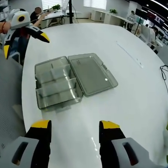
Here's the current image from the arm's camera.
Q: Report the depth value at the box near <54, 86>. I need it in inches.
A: 8.0 in
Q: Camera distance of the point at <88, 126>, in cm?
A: 18.7 cm
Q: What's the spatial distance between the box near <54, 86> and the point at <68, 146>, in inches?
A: 6.6 in
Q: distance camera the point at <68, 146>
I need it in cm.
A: 15.2 cm
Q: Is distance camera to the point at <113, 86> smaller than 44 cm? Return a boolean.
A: true
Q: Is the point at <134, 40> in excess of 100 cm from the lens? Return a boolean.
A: false
